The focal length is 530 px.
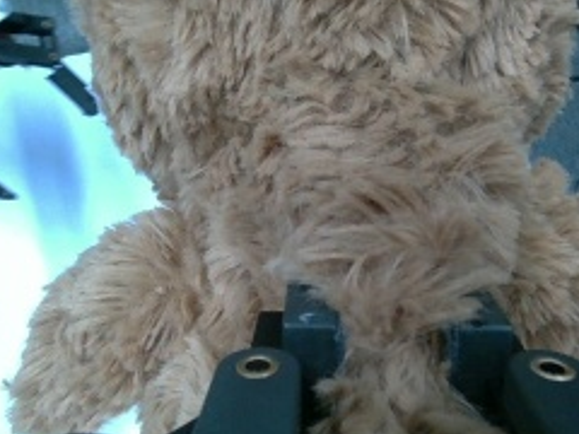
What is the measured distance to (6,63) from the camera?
15.29 inches

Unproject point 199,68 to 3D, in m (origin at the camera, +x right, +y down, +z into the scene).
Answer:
(-0.019, -0.031, 0.112)

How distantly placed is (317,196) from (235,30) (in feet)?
0.124

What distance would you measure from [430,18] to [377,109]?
0.81 inches

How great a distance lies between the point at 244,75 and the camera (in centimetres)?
11.2

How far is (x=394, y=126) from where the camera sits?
10.5 cm

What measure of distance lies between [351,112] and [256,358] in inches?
2.08

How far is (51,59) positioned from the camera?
1.304ft

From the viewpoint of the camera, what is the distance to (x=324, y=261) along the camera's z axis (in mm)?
97

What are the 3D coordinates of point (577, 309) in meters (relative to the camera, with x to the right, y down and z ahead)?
(0.064, 0.021, 0.111)

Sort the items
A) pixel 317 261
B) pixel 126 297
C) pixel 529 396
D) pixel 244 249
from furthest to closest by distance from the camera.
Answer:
pixel 126 297
pixel 244 249
pixel 317 261
pixel 529 396

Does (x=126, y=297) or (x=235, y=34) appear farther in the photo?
(x=126, y=297)

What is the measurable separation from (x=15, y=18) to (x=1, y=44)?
0.073 feet

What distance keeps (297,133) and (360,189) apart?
0.75 inches

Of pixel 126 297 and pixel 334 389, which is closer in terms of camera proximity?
pixel 334 389

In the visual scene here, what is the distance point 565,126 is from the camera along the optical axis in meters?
1.382

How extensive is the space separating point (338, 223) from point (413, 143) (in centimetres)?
2.2

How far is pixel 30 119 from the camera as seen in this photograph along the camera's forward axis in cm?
53.1

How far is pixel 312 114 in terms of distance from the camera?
10.9cm

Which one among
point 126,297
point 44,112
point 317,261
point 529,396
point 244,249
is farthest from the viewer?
point 44,112

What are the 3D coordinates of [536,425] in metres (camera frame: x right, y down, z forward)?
(0.033, 0.028, 0.067)

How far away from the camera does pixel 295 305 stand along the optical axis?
0.307 ft
